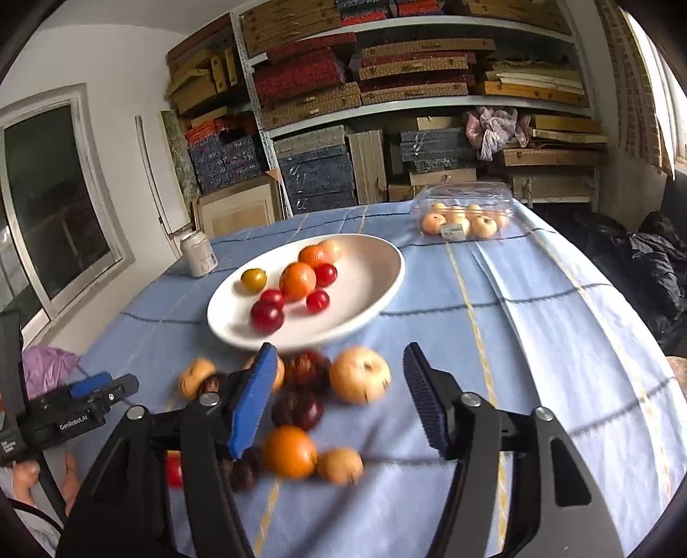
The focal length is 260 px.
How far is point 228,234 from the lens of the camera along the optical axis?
0.717 meters

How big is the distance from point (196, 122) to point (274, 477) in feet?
6.289

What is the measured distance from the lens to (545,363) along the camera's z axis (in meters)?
0.171

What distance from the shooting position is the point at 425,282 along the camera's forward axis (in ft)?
1.060

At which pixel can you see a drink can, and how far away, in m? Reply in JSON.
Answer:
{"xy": [199, 253], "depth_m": 0.486}

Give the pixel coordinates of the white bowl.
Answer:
(378,295)

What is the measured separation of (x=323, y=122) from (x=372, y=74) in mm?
351

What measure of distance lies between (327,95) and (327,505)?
4.637ft

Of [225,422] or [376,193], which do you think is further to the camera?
[376,193]

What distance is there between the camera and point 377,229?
1.650 feet

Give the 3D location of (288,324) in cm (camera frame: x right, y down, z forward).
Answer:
(-6.0, 4.9, 30.1)

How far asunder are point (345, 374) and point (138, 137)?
5.705 feet

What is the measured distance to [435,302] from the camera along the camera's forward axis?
0.285m

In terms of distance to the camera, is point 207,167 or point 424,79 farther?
point 207,167

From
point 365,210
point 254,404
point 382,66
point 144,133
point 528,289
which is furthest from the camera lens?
point 144,133

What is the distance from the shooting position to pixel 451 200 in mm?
420

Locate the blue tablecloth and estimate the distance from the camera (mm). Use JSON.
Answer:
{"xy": [536, 326], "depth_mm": 208}

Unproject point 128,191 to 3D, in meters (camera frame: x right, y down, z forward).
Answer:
(-1.188, -0.513, 1.061)

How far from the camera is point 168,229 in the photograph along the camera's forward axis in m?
1.354

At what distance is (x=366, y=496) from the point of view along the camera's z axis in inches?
5.11

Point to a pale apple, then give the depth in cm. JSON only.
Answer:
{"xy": [359, 379], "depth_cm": 18.4}
